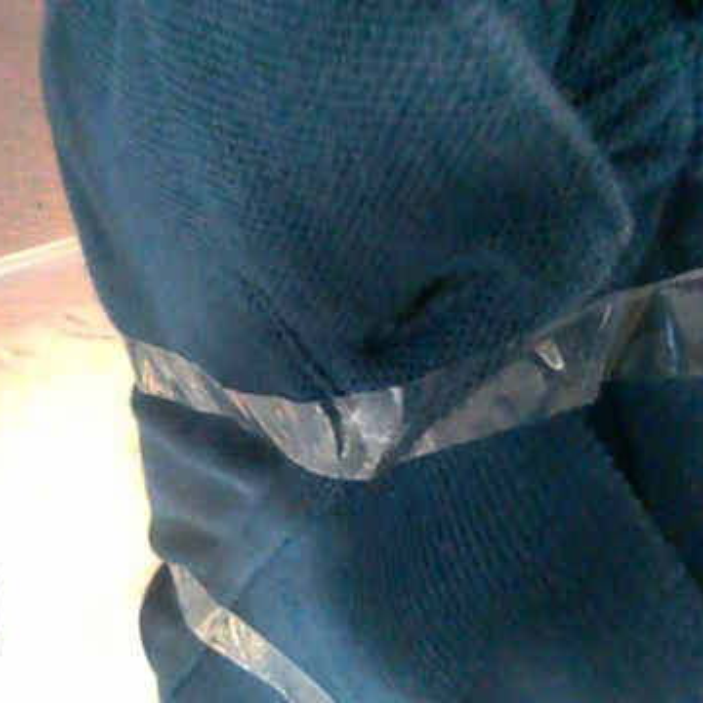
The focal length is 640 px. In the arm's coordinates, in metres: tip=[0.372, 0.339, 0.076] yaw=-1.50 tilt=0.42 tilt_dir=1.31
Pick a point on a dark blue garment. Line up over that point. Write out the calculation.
Dark blue garment: at (375, 176)
Spot straight below the gripper: (300, 572)
Gap right in the image ~ 0.010 m
Gap up in the image ~ 0.058 m
Image right, in the arm's axes = (cos(yaw), sin(yaw)) = (cos(-1.50), sin(-1.50)) = (0.071, -0.997)
Image up, in the arm's axes = (-sin(yaw), cos(yaw)) = (0.997, 0.071)
Move = gap right * image right + gap up * image up = 0.010 * (0.071, -0.997) + 0.058 * (0.997, 0.071) = (0.059, -0.006) m
Goal = tip + move = (0.372, 0.339) + (0.059, -0.006) = (0.431, 0.333) m
Distance to move = sqrt(0.059**2 + (-0.006)**2) = 0.059 m
Lined up before moving (within 0.02 m)? 0.059 >= 0.02, so no
